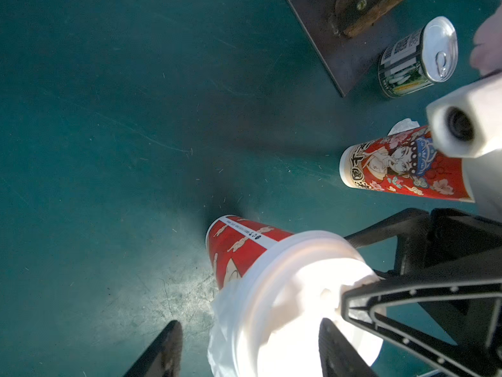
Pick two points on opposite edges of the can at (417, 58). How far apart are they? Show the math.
Physical size ~ 7.0 cm
Edges: (404, 37), (434, 83)
Apparent size = sqrt((434 - 404)**2 + (83 - 37)**2) = 55 px
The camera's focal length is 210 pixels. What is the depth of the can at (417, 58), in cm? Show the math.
Distance = focal length * physical size / apparent size = 210 * 7.0 / 55 = 26.7 cm
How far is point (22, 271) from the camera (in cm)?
20.5
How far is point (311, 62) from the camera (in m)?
0.29
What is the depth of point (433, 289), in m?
0.11
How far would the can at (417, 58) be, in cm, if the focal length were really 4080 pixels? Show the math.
Distance = focal length * physical size / apparent size = 4080 * 7.0 / 55 = 519.3 cm
